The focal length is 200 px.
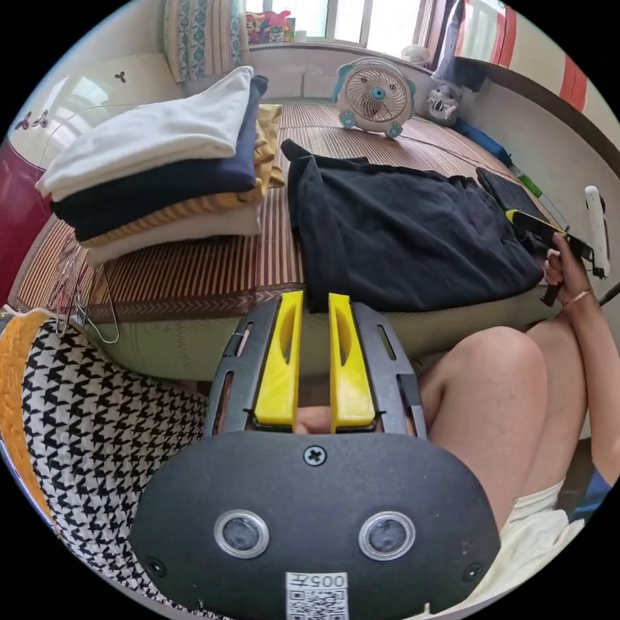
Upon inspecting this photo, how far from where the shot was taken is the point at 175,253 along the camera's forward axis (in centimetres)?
28.9

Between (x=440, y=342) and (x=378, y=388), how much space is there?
0.31 m

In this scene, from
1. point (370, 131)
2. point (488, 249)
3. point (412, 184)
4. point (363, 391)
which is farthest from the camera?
point (370, 131)

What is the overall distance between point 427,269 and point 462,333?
15.1 cm

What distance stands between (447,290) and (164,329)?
0.43 m

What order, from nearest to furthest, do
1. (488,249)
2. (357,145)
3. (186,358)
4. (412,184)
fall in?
1. (186,358)
2. (488,249)
3. (412,184)
4. (357,145)

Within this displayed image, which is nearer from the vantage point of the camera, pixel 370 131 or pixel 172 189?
pixel 172 189

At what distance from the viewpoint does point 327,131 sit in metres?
0.51

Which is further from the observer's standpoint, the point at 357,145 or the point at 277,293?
the point at 357,145

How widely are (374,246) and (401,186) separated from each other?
0.21 meters

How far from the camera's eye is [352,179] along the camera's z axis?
358 millimetres

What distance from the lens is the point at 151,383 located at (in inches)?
10.97

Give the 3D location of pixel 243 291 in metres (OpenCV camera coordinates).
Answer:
(-0.090, -0.025, 0.261)

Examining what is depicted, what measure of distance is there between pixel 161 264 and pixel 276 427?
1.124ft

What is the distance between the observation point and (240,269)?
0.28 metres

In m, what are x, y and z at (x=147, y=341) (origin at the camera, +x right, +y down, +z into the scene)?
(-0.241, 0.047, 0.234)

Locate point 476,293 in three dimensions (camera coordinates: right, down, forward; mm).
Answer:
(287, -28, 269)

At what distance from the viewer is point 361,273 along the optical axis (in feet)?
0.88

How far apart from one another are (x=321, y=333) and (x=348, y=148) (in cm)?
53.2

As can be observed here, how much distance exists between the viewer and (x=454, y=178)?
1.305 feet

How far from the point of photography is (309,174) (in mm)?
307

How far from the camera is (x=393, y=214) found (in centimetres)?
31.7
